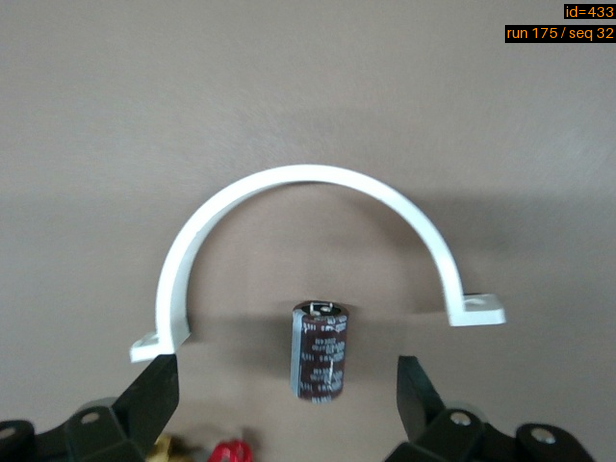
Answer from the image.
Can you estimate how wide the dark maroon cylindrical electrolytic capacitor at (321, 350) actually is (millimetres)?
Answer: 29
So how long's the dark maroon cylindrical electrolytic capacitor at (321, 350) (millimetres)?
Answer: 53
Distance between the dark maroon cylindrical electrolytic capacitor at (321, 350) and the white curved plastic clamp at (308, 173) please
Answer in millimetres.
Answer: 90
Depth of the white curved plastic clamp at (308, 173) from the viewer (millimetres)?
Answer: 184
